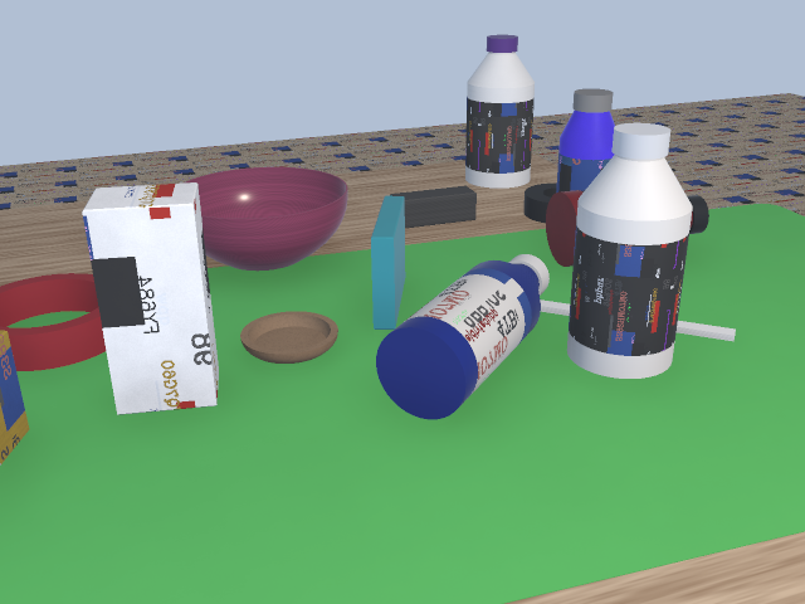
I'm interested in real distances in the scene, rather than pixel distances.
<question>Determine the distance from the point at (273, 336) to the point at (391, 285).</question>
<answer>8 cm.</answer>
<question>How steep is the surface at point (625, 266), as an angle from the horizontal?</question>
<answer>90°.</answer>
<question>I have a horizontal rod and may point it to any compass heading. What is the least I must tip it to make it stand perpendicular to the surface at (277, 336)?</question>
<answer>90°.</answer>
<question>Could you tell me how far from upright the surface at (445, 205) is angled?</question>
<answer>0°.</answer>
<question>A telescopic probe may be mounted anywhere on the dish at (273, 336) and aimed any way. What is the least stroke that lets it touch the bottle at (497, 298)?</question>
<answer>6 cm.</answer>
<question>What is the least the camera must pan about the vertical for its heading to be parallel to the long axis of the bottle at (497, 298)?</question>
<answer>29°.</answer>
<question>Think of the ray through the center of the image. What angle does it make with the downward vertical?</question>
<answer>66°.</answer>
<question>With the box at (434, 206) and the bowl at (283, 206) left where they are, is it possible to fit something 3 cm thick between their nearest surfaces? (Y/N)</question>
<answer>Y.</answer>
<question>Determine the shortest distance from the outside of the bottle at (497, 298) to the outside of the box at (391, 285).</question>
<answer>4 cm.</answer>
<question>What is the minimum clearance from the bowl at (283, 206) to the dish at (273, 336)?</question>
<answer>7 cm.</answer>
